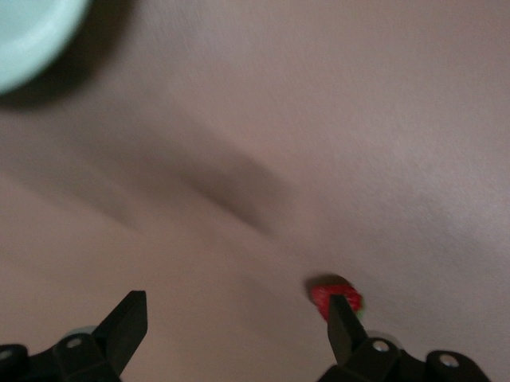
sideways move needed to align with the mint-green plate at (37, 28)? 4.5 inches to the left
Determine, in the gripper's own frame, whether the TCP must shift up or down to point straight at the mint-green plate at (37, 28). up
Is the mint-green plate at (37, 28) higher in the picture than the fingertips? yes
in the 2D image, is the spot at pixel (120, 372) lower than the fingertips yes
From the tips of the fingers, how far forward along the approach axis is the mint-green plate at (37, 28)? 0.9 inches
